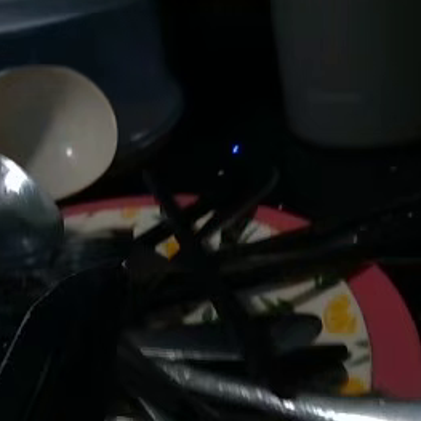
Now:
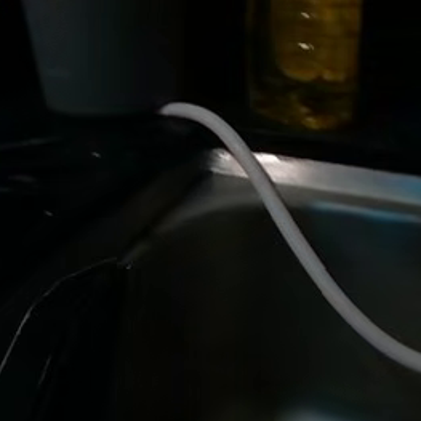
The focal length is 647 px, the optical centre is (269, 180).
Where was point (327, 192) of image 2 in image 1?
out of view
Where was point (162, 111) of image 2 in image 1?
out of view
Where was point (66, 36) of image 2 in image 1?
[353, 52]
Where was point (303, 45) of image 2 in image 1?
out of view
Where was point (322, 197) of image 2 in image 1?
out of view
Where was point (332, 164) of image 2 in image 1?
out of view
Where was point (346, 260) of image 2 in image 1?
out of view
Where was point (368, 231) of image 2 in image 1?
out of view
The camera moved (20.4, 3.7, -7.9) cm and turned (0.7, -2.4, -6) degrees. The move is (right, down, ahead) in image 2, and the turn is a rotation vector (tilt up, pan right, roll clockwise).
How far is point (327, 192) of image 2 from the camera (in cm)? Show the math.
Match in image 1: out of view, so can't triangulate
Estimated depth ≈ 41.7 cm
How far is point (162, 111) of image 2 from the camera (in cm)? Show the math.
Match in image 1: out of view, so can't triangulate
Estimated depth ≈ 45.9 cm
